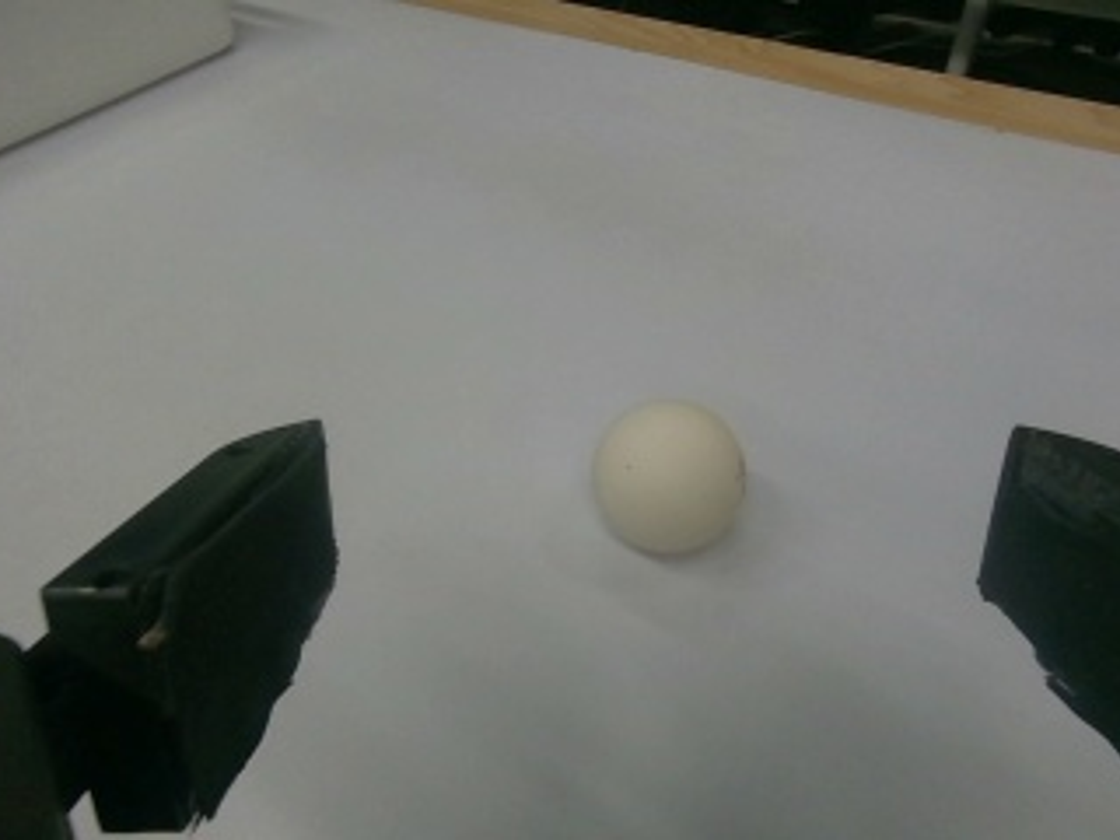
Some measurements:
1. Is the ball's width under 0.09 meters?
Yep
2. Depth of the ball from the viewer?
Somewhere near 0.186 meters.
